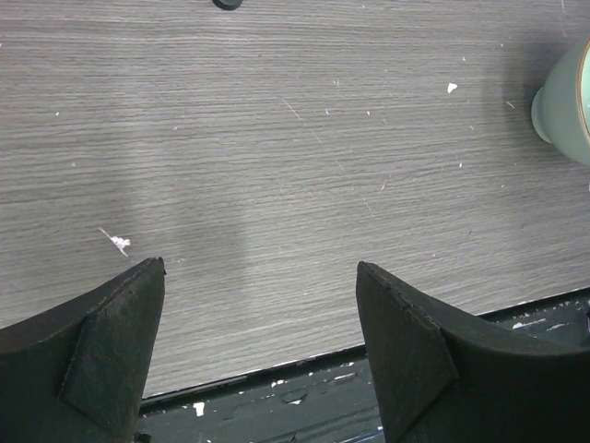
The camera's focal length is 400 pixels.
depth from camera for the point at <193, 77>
The camera sees the point at <193, 77> at a depth of 24.9 cm.
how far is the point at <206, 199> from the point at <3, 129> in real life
As the crow flies, the point at <3, 129> to the point at <206, 199> is 12.0 cm.
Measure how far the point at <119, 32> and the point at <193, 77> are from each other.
Going straight from the point at <119, 32> to the point at <193, 77> covers 4.9 cm.
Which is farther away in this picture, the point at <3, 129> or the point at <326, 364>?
Comparing how far the point at <3, 129> and the point at <326, 364> are from the camera, the farther is the point at <326, 364>.
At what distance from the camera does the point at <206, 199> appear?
By my estimate, the point at <206, 199> is 25.5 cm from the camera.
